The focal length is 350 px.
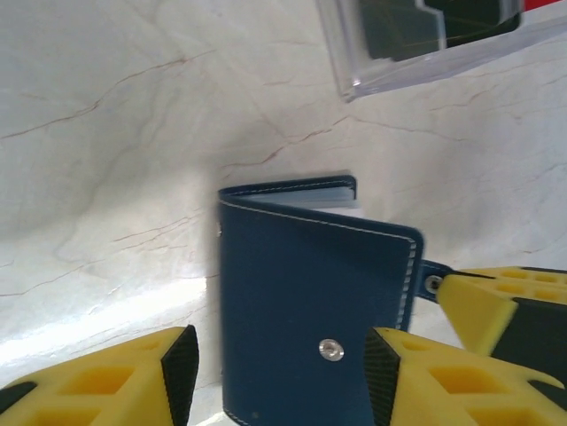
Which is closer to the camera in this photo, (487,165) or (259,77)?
(259,77)

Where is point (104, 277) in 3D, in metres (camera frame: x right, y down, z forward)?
(-0.070, 0.025, 0.139)

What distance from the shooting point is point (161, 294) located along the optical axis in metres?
0.151

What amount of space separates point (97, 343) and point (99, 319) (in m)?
0.011

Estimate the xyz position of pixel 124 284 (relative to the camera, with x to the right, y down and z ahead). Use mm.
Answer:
(-64, 29, 143)

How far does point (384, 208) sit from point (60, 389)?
173 mm

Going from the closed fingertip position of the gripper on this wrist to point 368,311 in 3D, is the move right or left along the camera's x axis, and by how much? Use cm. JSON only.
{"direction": "right", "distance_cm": 3.1}

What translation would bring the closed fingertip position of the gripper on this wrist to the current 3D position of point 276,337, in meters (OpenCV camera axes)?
(-0.001, 0.016, 0.050)

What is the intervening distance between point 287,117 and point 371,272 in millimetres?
80

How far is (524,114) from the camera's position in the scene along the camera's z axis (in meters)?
0.237

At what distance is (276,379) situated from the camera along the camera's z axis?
14.7 cm

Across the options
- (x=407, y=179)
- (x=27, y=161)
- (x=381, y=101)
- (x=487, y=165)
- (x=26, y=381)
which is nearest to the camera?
(x=26, y=381)

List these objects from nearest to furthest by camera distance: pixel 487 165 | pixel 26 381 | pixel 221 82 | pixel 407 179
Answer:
pixel 26 381 → pixel 221 82 → pixel 407 179 → pixel 487 165

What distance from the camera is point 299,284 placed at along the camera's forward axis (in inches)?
5.27

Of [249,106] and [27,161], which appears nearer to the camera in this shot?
[27,161]

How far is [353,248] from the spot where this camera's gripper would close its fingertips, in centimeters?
4.5

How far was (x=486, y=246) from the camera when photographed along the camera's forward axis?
9.90 inches

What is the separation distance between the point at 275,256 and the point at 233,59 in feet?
0.268

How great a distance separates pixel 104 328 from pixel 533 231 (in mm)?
308

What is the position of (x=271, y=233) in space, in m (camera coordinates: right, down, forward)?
(-0.003, 0.008, 0.136)

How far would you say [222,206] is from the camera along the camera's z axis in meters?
0.147

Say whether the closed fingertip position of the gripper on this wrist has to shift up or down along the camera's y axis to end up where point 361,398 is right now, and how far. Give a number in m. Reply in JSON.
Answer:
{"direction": "down", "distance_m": 0.035}

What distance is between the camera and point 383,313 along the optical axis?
120 mm

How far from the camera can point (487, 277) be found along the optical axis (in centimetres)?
16.2

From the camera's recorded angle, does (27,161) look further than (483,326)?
No

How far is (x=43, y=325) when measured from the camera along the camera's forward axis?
133 millimetres

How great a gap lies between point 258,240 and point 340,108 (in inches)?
3.12
